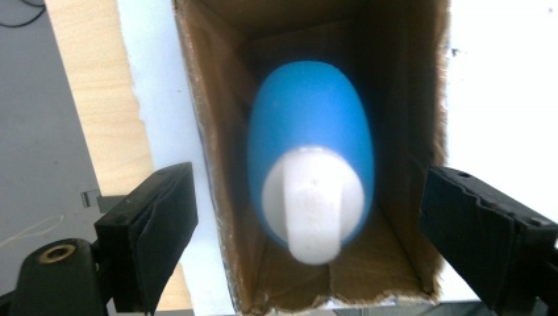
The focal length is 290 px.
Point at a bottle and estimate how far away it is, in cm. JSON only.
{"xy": [311, 154], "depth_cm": 9.1}
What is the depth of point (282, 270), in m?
0.17
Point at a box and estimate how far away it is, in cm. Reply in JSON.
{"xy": [378, 37], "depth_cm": 17.6}
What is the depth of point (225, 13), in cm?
15.6
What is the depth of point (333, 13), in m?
0.23
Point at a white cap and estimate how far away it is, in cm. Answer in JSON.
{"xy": [312, 194], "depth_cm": 8.3}
